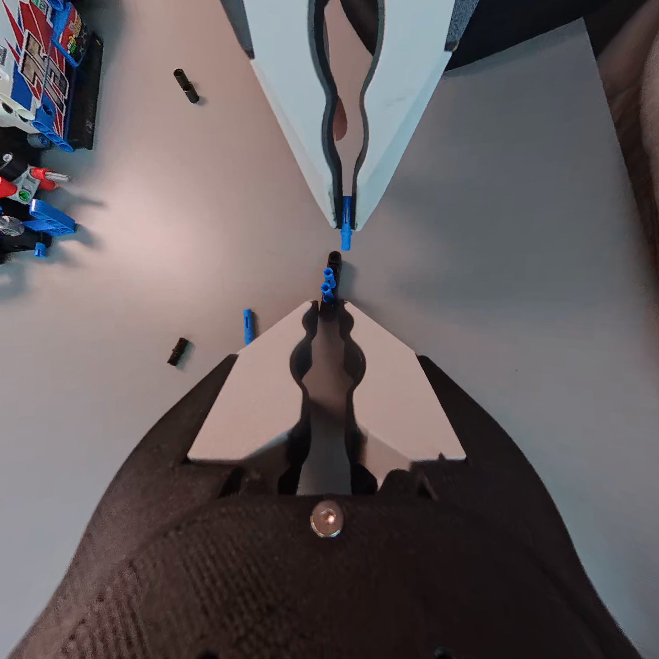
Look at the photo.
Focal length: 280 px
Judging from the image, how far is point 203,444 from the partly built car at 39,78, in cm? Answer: 26.1
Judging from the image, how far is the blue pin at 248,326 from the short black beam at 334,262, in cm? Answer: 6.1
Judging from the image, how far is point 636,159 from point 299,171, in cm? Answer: 20.0
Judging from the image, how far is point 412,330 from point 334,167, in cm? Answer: 8.8
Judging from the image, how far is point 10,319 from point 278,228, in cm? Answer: 17.6
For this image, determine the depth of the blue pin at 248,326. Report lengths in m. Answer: 0.154
